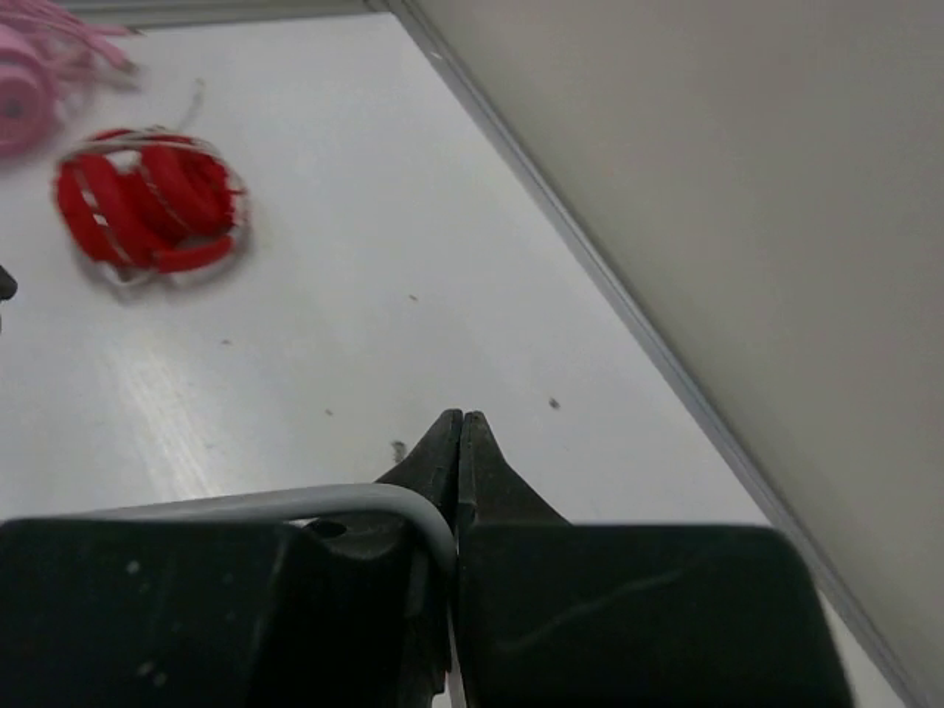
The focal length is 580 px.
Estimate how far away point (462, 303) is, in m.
0.600
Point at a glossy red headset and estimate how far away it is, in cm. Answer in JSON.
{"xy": [165, 214], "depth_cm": 46.9}
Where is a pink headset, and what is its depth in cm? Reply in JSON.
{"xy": [50, 47], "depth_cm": 51.4}
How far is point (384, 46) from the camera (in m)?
0.746
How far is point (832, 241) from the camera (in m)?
0.500
